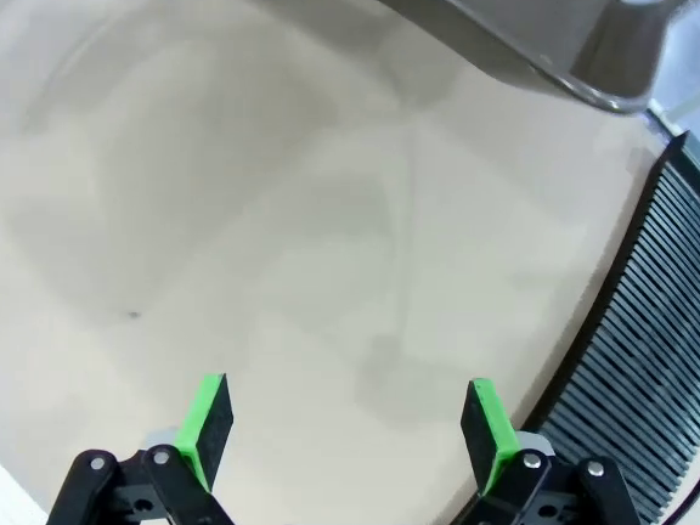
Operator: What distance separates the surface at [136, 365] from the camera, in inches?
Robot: Depth: 10.4 inches.
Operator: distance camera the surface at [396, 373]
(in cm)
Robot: That's 28.0 centimeters.
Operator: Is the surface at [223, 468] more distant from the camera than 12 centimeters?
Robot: Yes.
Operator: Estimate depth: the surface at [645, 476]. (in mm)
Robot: Roughly 266 millimeters from the viewpoint.
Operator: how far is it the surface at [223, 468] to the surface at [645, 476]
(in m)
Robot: Looks like 0.330 meters.
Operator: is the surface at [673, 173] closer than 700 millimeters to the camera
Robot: Yes.
